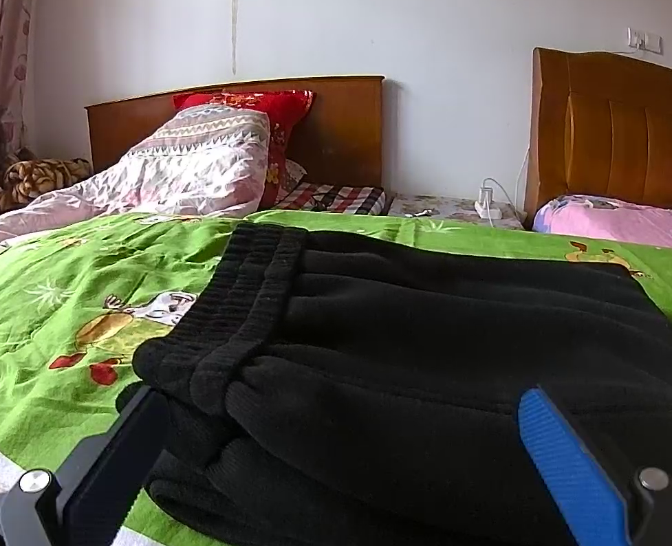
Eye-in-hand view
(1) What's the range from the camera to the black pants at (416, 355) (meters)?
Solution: 0.200 m.
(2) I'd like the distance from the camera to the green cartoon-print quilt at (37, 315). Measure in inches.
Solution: The green cartoon-print quilt at (37, 315) sits about 13.6 in away.
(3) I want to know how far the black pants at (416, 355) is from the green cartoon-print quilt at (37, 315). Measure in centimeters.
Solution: That's roughly 36.5 cm.
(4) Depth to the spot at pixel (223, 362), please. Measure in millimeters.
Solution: About 157 mm from the camera.
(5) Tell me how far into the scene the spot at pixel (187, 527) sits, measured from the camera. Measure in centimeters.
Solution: Close to 16.5 cm.
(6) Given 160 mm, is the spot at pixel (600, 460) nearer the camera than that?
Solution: Yes
